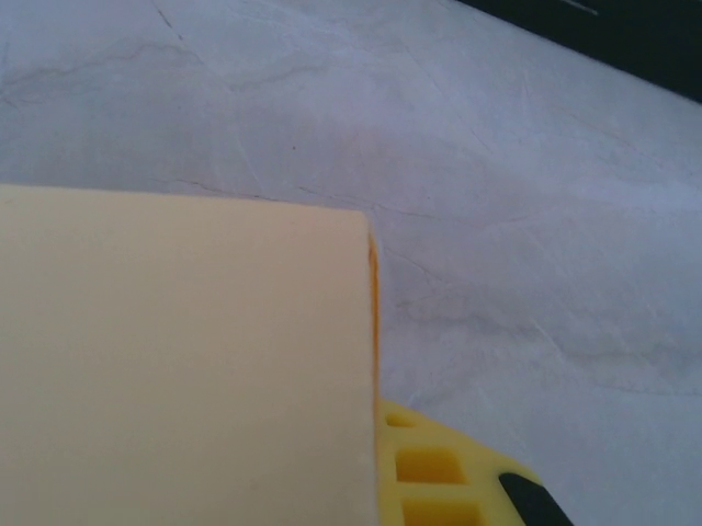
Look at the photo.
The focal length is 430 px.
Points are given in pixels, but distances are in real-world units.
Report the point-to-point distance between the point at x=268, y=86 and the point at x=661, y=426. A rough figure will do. about 20 cm
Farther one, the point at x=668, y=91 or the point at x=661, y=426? the point at x=668, y=91
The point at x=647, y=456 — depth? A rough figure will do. about 16 cm
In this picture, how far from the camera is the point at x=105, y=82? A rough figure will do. about 17 cm
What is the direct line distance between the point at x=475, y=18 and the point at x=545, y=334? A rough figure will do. about 15 cm
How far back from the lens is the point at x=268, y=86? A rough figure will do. about 18 cm
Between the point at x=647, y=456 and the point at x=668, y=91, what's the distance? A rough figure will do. about 16 cm
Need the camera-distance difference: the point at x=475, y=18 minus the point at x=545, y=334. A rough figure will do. about 3 cm
